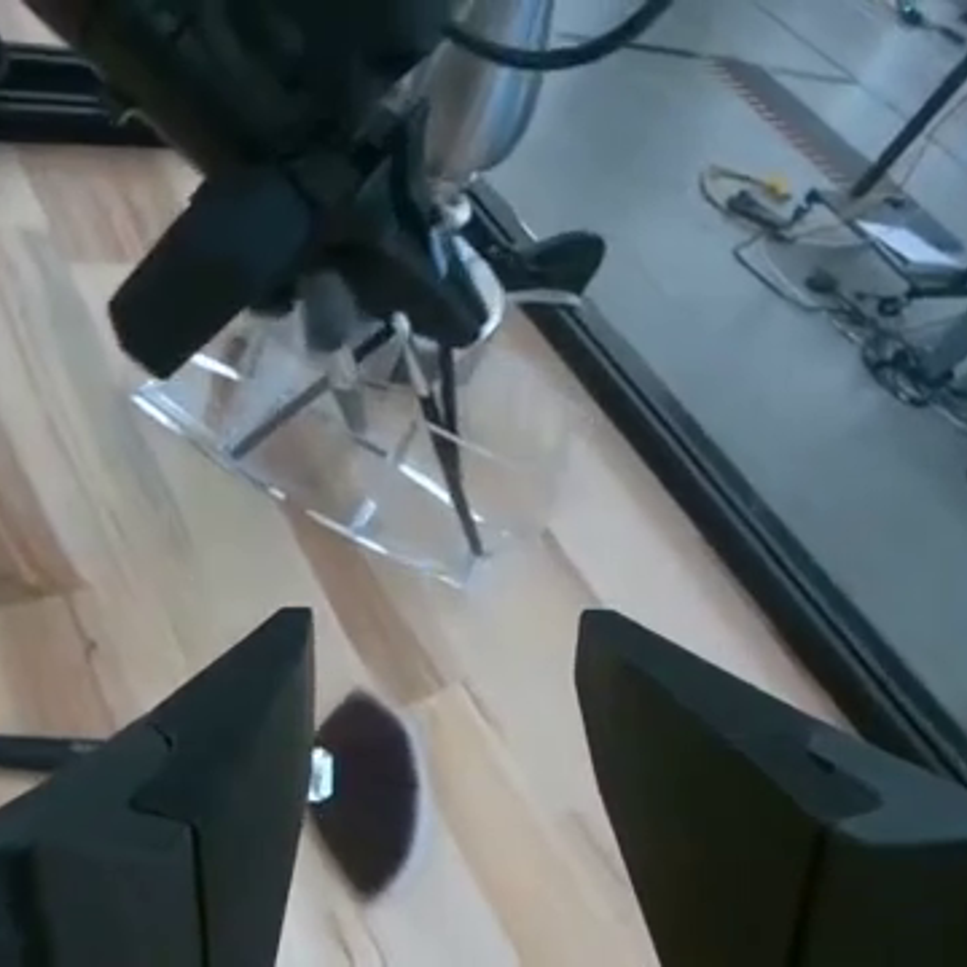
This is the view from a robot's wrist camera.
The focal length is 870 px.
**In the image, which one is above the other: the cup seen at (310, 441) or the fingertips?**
The cup seen at (310, 441) appears above the fingertips in the image.

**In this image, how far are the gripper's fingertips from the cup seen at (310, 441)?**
Measured from the fingertips, the cup seen at (310, 441) is 307 mm away.

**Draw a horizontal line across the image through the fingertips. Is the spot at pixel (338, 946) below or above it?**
The spot at pixel (338, 946) appears below the fingertips in the image.

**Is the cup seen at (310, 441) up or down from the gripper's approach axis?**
In the gripper's own frame, pointing straight at the cup seen at (310, 441) requires the gripper to move down.

